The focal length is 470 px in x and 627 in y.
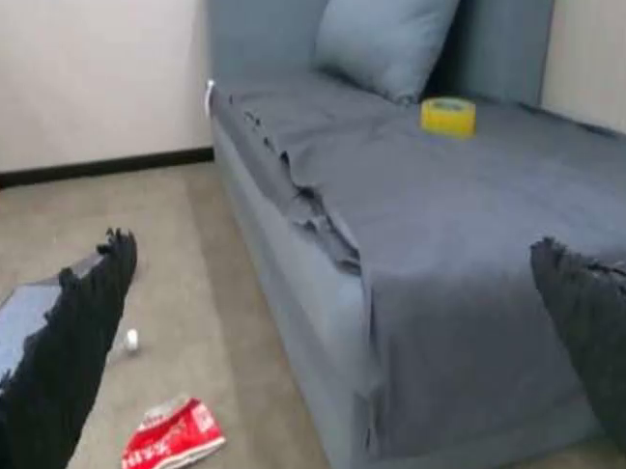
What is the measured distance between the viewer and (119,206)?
1593mm

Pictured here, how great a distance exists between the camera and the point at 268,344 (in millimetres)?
1014

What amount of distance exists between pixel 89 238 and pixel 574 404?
1.282 metres

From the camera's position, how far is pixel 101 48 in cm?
172.5

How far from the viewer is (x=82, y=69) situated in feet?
5.645

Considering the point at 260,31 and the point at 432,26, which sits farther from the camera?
the point at 260,31

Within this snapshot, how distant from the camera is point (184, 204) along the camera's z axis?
1616 millimetres

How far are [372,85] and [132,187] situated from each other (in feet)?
3.117

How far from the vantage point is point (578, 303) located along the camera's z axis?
4.19 inches

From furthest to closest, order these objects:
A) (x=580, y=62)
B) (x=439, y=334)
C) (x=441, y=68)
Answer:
(x=441, y=68) > (x=580, y=62) > (x=439, y=334)

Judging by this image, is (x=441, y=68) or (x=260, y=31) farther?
(x=260, y=31)

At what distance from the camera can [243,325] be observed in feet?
3.509

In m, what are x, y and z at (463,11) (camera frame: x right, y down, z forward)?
(0.414, -0.465, 1.331)

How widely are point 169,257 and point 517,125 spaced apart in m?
0.928

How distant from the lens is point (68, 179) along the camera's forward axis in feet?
5.889

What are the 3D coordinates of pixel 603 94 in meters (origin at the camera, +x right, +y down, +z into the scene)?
(0.663, -0.241, 1.108)

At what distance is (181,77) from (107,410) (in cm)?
123.4
